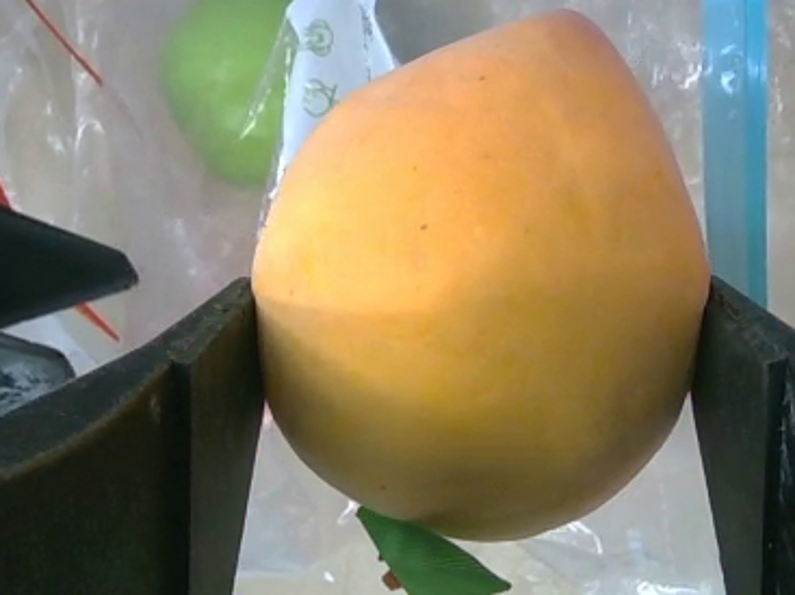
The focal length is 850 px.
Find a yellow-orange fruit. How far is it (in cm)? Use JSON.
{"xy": [484, 269], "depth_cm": 11.4}
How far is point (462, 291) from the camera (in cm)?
11.4
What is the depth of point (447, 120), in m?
0.123
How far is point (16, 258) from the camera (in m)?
0.270
